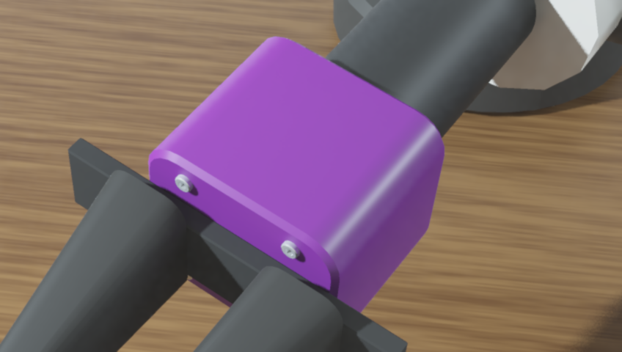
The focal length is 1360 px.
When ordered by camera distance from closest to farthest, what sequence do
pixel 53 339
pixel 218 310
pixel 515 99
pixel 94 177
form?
pixel 53 339 < pixel 94 177 < pixel 218 310 < pixel 515 99

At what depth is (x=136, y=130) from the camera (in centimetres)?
57.3

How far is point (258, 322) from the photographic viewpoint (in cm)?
33.2

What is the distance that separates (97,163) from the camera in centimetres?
36.6

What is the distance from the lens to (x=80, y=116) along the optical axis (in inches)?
22.78

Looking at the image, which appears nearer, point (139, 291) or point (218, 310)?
point (139, 291)

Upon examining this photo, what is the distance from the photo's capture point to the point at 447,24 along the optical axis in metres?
0.394

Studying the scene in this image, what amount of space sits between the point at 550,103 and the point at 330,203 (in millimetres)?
261

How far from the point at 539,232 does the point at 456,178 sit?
4.3 cm

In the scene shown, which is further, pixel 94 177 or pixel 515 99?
pixel 515 99

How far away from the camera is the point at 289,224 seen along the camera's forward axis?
33.8 cm

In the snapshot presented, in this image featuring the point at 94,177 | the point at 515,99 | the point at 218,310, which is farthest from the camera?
the point at 515,99

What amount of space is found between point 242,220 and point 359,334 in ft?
0.137

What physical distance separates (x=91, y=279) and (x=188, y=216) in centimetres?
3.3

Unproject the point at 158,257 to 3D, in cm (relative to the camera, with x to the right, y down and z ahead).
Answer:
(-3.9, 2.1, 35.0)

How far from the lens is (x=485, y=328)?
1.624 ft

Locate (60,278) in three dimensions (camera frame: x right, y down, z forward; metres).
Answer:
(-0.062, 0.025, 0.339)

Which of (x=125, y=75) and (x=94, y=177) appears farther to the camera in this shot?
(x=125, y=75)

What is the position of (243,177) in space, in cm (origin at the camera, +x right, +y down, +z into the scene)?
(-1.7, 0.0, 34.6)

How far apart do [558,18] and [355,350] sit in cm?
13.6

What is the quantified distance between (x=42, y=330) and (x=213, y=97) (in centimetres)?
7.8

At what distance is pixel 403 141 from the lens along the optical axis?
35.6 centimetres

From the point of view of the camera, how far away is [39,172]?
553 millimetres
